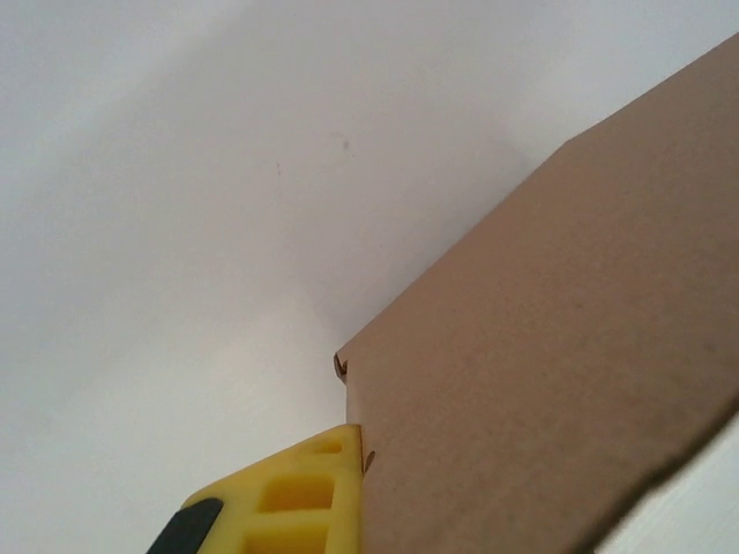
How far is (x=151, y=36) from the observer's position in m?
0.254

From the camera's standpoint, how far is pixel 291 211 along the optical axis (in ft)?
0.792

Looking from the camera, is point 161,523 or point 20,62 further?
point 20,62

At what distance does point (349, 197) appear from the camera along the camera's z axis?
24.2cm

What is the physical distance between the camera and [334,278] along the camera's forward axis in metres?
0.237

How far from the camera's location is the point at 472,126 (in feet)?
0.803

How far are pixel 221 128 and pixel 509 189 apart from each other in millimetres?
160

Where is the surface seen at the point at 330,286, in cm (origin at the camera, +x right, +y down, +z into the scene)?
(-1.8, 0.5, 23.7)

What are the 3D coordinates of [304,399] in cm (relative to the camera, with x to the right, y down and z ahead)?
(-3.1, 6.3, 23.1)

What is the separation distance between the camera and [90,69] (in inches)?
9.95

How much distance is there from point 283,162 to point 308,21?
83 mm

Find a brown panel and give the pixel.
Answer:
(554,358)

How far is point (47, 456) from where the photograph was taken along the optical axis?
0.231 meters

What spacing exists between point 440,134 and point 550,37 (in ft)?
0.275

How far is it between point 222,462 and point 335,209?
14.2cm

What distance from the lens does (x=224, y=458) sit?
22.9 cm
